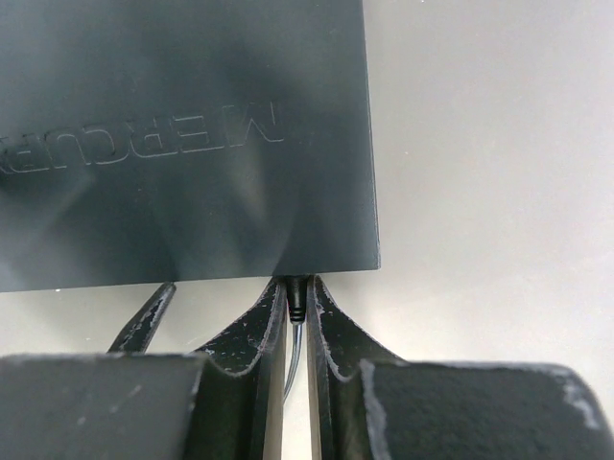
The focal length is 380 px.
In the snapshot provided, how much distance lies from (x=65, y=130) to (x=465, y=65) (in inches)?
5.08

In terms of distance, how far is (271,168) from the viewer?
0.117m

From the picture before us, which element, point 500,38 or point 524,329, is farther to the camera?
point 524,329

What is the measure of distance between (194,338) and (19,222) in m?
0.085

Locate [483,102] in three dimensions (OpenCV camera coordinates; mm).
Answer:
(58, -43, 123)

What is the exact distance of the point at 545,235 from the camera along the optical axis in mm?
138

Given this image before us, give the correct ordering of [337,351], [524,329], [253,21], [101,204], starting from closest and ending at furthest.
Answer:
[337,351]
[253,21]
[101,204]
[524,329]

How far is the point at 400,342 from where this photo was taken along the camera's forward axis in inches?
6.42

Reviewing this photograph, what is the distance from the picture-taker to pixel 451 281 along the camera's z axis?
0.149 meters

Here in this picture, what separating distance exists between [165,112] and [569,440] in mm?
118

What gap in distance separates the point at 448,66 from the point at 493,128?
2.6 cm

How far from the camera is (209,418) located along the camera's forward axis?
0.104 ft

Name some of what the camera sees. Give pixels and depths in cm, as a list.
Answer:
- small black barrel plug (297, 299): 11.7 cm
- flat matte black box (182, 134): 11.5 cm

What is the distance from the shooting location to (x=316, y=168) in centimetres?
11.6

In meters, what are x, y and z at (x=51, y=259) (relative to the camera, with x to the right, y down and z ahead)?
(-0.094, 0.010, 0.136)

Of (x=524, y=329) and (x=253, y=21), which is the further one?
(x=524, y=329)

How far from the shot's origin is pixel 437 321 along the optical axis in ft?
0.514

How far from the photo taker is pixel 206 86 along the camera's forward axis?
0.110 meters
